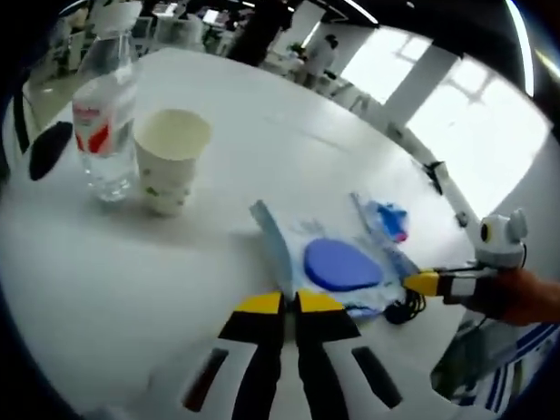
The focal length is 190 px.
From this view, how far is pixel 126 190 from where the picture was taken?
0.15 m

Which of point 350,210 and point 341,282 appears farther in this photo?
point 350,210

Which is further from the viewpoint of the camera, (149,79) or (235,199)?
(149,79)

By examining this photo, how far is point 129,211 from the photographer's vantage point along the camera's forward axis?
146 mm

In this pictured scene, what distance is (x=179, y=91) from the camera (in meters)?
0.32

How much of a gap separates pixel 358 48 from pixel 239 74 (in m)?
4.70

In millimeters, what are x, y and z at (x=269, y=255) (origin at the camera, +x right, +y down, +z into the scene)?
(-11, 47, 196)

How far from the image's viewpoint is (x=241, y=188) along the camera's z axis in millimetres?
236

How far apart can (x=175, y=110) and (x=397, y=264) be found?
1.024 ft

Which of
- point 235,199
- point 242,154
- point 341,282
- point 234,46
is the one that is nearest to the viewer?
point 341,282

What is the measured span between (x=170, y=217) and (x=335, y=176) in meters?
0.31

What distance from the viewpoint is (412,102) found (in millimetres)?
2158

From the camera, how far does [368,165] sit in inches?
20.71

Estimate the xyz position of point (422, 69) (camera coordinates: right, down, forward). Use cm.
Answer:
(229.4, -231.4, 183.4)

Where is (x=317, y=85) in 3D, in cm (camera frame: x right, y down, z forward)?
(63.8, -221.9, 287.8)

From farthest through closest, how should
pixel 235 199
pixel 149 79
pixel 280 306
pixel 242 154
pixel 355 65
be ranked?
pixel 355 65 → pixel 149 79 → pixel 242 154 → pixel 235 199 → pixel 280 306

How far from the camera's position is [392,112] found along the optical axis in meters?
2.54

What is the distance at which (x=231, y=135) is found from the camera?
0.30 meters

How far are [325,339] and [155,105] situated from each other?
15.44 inches

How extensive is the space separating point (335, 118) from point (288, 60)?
2584mm

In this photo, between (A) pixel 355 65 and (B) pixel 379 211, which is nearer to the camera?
(B) pixel 379 211

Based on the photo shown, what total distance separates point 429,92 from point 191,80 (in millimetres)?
3227

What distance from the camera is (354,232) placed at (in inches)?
11.32
